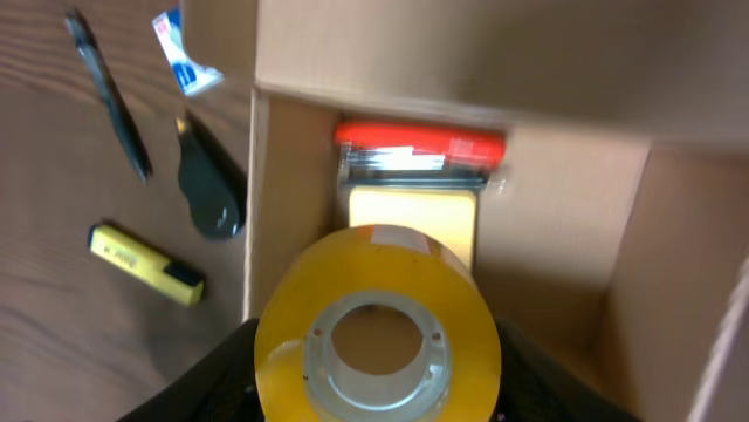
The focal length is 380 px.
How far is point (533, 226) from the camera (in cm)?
23.1
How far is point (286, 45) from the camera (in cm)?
15.0
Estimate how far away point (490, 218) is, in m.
0.237
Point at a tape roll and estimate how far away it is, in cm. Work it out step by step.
Location: (378, 271)
Edges: (260, 323), (493, 322)
Size in pixels = sqrt((493 - 260)**2 + (323 - 322)**2) = 233 px
Physical size ~ 4.5 cm
Distance from the camera = focal length * physical size / size in pixels = 380 * 4.5 / 233 = 7.3 cm
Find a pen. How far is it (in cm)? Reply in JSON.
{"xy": [123, 123], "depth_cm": 30.1}
